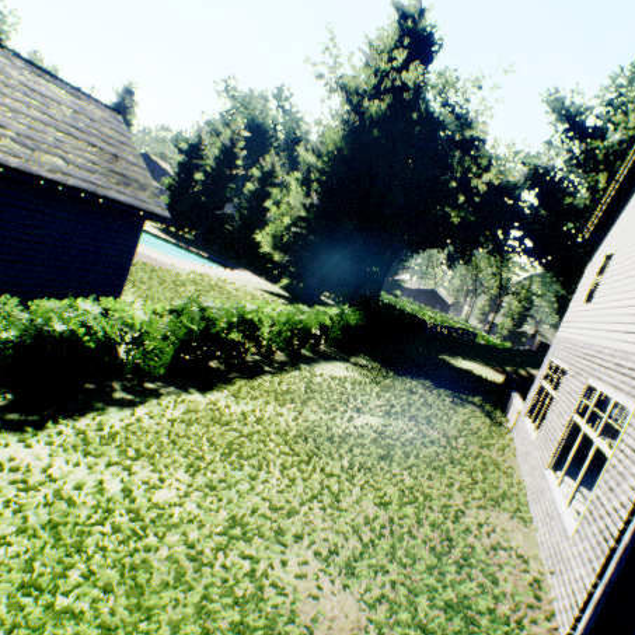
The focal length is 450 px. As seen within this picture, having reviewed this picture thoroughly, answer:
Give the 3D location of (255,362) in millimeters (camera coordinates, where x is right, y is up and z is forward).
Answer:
(-1918, -1495, 14924)

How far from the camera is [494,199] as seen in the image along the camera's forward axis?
173ft

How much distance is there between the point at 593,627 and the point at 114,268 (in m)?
12.9

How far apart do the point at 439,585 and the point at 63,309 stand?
7.81 meters

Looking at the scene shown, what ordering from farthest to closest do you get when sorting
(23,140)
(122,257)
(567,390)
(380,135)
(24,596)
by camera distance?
1. (380,135)
2. (122,257)
3. (23,140)
4. (567,390)
5. (24,596)

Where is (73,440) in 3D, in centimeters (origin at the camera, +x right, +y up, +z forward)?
(-354, -184, 703)

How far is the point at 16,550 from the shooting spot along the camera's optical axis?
465cm

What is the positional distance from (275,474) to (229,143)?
166 feet

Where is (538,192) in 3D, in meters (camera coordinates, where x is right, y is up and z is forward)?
(24.61, 13.74, 47.50)

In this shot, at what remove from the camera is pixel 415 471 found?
8522mm

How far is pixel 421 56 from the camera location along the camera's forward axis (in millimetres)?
34165

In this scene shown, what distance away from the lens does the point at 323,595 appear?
488 centimetres

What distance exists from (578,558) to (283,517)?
388cm

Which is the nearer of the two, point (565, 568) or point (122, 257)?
point (565, 568)

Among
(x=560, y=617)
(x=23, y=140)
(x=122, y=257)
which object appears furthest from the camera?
(x=122, y=257)

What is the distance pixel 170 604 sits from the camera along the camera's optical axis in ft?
14.2

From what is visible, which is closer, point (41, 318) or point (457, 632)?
point (457, 632)

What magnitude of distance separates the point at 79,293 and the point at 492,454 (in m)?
11.4

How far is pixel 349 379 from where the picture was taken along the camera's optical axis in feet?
51.1

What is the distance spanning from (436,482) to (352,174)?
95.0ft

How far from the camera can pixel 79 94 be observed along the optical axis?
13005 millimetres

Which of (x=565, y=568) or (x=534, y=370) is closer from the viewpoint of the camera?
(x=565, y=568)

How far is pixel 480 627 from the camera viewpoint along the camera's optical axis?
461cm
